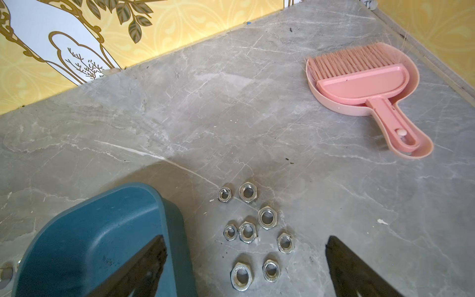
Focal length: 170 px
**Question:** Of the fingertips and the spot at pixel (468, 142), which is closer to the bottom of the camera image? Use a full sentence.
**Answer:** The fingertips are closer to the bottom edge than the spot at pixel (468, 142).

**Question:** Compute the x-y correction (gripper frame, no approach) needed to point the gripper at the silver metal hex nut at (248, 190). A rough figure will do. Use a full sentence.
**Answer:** The alignment correction needed for the silver metal hex nut at (248, 190) in gripper coordinates is 7 mm to the right and 62 mm down.

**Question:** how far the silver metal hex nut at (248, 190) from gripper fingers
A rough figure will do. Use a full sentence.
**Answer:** The gap between the jaw tips and the silver metal hex nut at (248, 190) is about 135 mm.

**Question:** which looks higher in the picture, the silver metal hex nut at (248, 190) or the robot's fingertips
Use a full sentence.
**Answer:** The silver metal hex nut at (248, 190) is higher in the picture.

